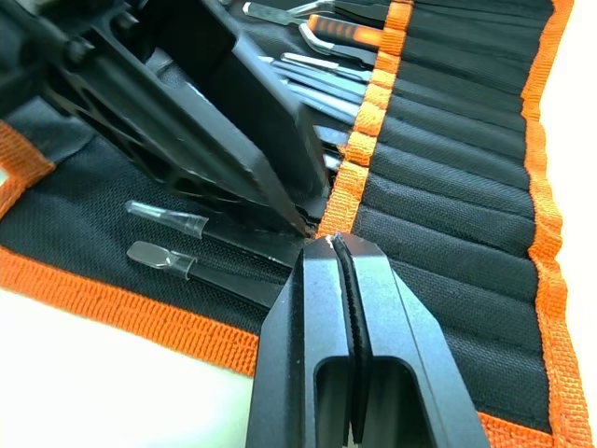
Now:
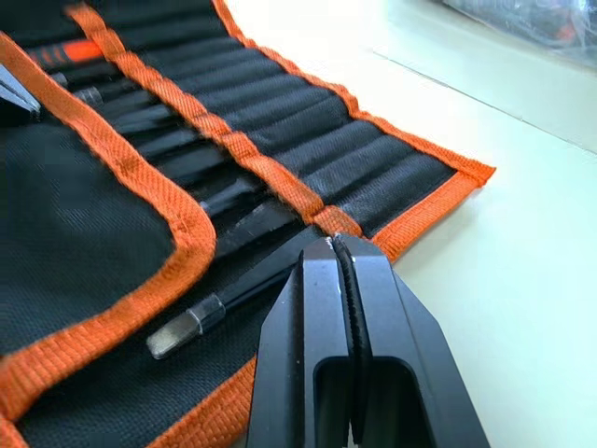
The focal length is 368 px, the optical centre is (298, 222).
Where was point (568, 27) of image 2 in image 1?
out of view
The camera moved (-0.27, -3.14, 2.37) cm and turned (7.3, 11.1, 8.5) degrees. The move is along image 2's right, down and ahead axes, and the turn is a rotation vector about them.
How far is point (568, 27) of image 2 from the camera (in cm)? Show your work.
Same point in image 1: out of view, so can't triangulate
Estimated depth ≈ 24.1 cm
